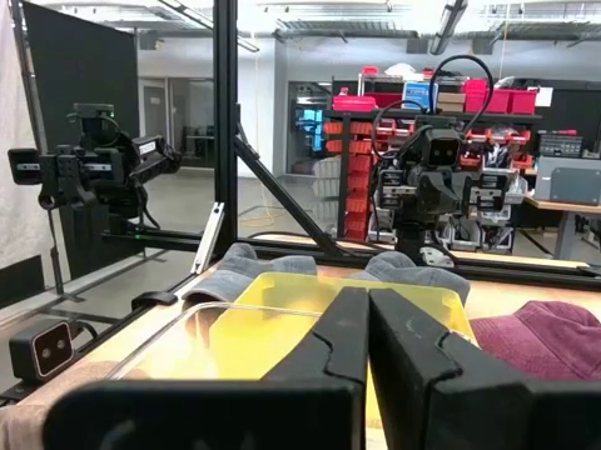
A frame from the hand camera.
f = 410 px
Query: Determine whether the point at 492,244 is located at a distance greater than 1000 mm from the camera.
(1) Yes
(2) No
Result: 1
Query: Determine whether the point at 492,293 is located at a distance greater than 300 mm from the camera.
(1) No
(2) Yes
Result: 2
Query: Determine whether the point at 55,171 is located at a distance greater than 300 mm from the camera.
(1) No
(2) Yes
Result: 2
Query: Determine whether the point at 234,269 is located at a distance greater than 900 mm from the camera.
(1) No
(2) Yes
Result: 1
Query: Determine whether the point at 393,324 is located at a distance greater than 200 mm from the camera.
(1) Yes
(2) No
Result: 2
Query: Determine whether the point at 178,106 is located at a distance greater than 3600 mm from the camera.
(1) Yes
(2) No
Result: 1
